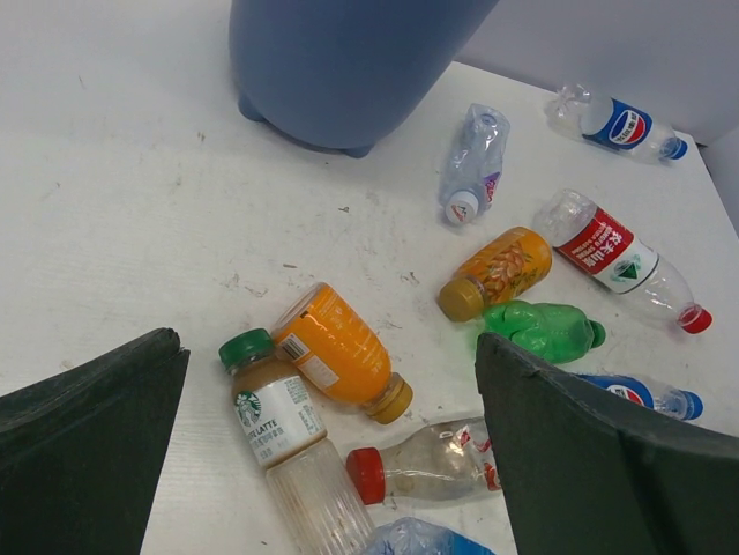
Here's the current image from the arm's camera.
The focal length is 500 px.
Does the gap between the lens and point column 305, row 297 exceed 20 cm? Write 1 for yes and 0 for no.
1
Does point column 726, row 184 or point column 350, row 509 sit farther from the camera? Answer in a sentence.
For point column 726, row 184 versus point column 350, row 509, the deeper object is point column 726, row 184.
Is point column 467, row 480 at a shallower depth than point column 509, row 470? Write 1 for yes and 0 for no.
0
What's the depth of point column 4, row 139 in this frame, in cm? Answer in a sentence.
Along the camera's viewing axis, point column 4, row 139 is 39.3 cm out.
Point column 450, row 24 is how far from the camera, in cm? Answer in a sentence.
From where the picture was taken, point column 450, row 24 is about 38.3 cm away.
